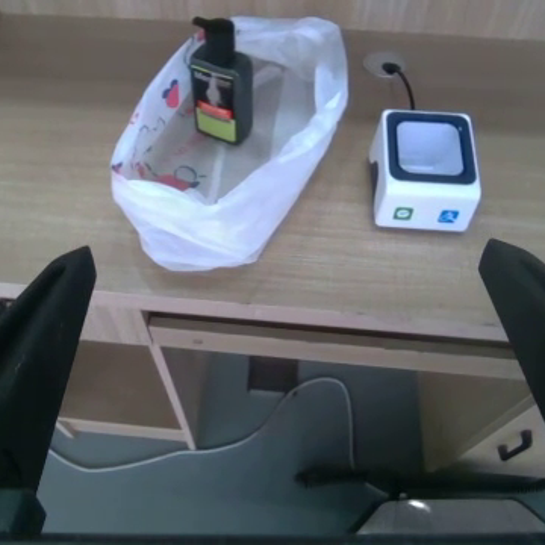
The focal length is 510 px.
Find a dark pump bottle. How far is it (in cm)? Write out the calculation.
Location: (220, 67)
Edge pixels: (191, 80), (252, 80)
Span in the image = 252 - 191 = 61 px
Actual span: about 6.6 cm
Depth = focal length * actual span / span in the image = 510 * 6.6 / 61 = 55.2 cm
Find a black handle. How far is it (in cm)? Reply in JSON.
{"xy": [506, 454], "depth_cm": 82.5}
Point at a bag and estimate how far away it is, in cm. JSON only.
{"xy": [176, 203], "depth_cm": 43.2}
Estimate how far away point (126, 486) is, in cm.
108.0
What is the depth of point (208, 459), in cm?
110.6
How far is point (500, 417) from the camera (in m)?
0.765
